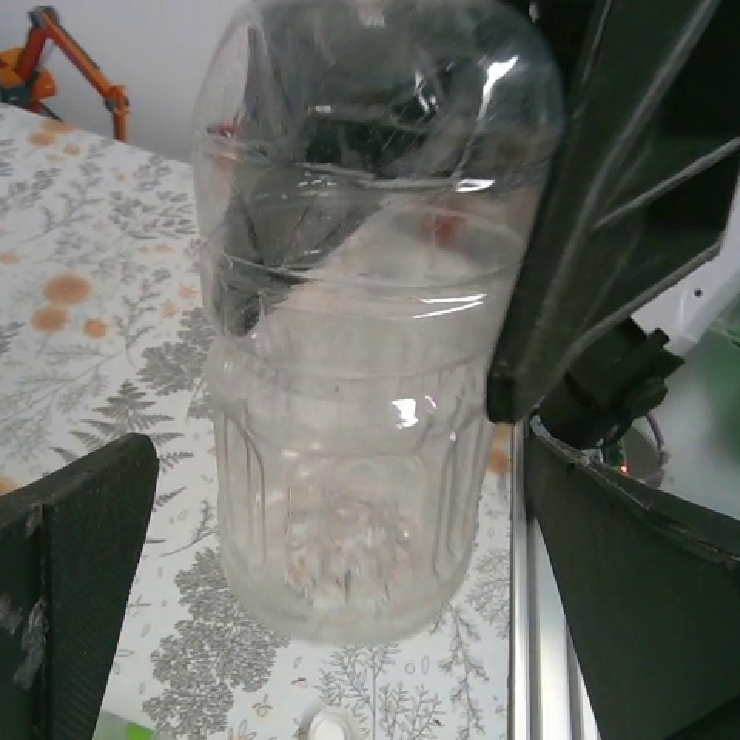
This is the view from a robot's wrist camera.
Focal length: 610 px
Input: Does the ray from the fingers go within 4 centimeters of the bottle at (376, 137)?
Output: No
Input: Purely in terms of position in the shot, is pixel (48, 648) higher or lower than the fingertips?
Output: Lower
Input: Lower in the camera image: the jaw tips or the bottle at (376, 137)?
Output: The jaw tips
